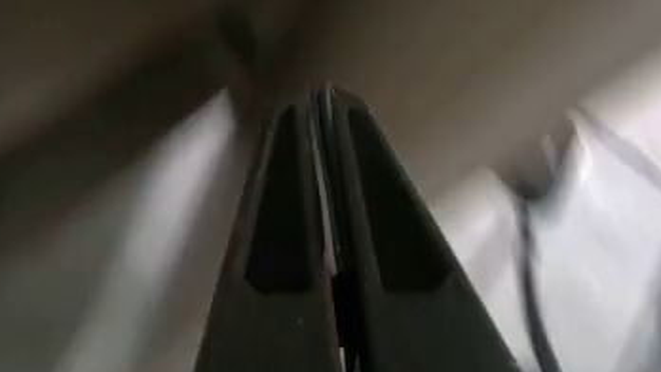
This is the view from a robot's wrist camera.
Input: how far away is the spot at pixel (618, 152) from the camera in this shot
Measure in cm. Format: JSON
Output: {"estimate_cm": 127.4}
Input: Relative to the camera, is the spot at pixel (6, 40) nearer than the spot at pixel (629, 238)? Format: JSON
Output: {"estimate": true}
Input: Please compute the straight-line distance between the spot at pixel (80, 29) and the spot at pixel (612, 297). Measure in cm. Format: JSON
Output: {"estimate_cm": 101.2}
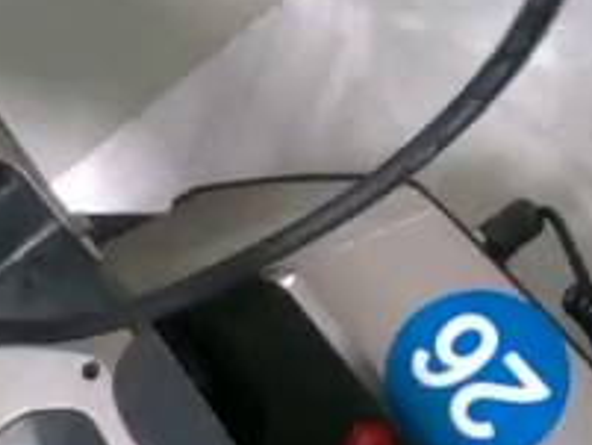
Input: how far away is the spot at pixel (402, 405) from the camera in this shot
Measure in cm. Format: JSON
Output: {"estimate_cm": 69.2}
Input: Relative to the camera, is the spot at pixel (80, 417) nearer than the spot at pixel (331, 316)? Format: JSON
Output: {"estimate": true}
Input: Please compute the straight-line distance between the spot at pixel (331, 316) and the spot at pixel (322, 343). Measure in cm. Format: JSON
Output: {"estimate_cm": 2.3}
